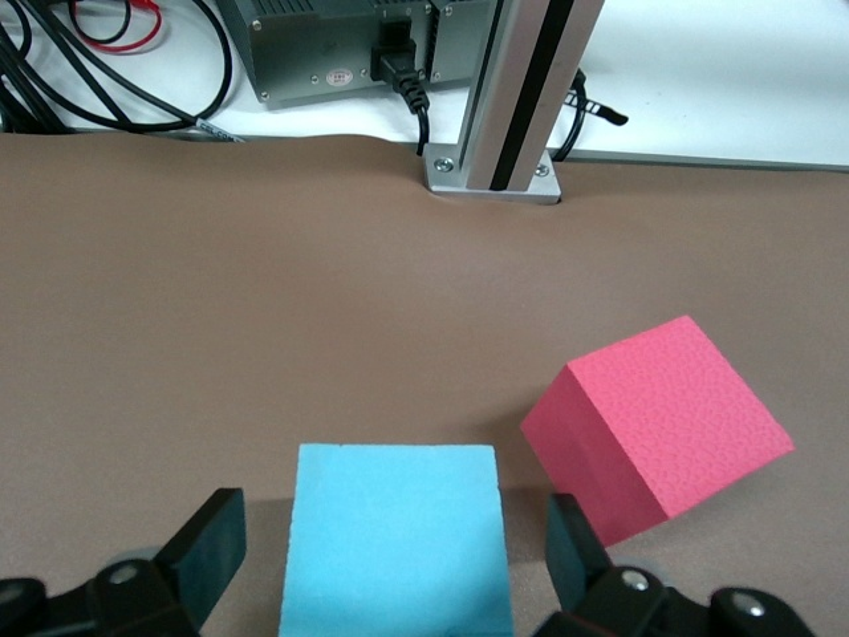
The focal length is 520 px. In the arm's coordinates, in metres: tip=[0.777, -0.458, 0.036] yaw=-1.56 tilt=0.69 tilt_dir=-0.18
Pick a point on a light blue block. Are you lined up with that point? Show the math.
Light blue block: pixel (399, 556)
Going straight down, the gripper lands at: (396, 518)
Error right in the image ~ 0.000 m
Error up in the image ~ -0.014 m
Image right, in the arm's axes = (cos(yaw), sin(yaw)) = (cos(-1.56), sin(-1.56)) = (0.011, -1.000)
Image up, in the arm's axes = (-sin(yaw), cos(yaw)) = (1.000, 0.011)
Move = error right * image right + error up * image up = 0.000 * (0.011, -1.000) + (-0.014) * (1.000, 0.011) = (-0.014, 0.000) m
Target = tip + move = (0.777, -0.458) + (-0.014, 0.000) = (0.763, -0.458) m
Length of the move = sqrt((-0.014)**2 + 0.000**2) = 0.014 m
Lined up (within 0.02 m)? 0.014 < 0.02, so yes
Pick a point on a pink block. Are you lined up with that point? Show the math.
Pink block: pixel (646, 425)
Going straight down, the gripper lands at: (396, 518)
Error right in the image ~ 0.083 m
Error up in the image ~ 0.027 m
Image right, in the arm's axes = (cos(yaw), sin(yaw)) = (cos(-1.56), sin(-1.56)) = (0.011, -1.000)
Image up, in the arm's axes = (-sin(yaw), cos(yaw)) = (1.000, 0.011)
Move = error right * image right + error up * image up = 0.083 * (0.011, -1.000) + 0.027 * (1.000, 0.011) = (0.028, -0.083) m
Target = tip + move = (0.777, -0.458) + (0.028, -0.083) = (0.805, -0.541) m
Length of the move = sqrt(0.028**2 + (-0.083)**2) = 0.088 m
Lined up (within 0.02 m)? 0.088 >= 0.02, so no
